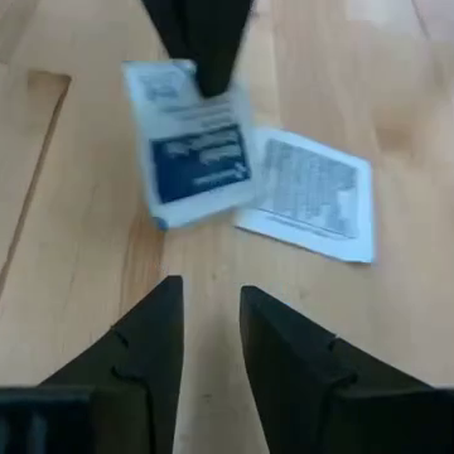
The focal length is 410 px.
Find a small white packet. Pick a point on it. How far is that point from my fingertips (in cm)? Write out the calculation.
Where the fingertips would meet: pixel (210, 301), depth: about 11.0 cm
Small white packet: pixel (196, 130), depth: about 12.1 cm
Forward = object depth - fingertip depth = 12.1 - 11.0 = 1.1 cm
Right of the fingertips: about -0.3 cm
Down from the fingertips: about -4.9 cm
Straight-line distance = sqrt(forward^2 + right^2 + down^2) = sqrt(1.1^2 + (-0.3)^2 + (-4.9)^2) = 5.0 cm
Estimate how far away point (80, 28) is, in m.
0.182
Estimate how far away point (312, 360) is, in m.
0.066
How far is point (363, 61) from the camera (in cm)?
20.8
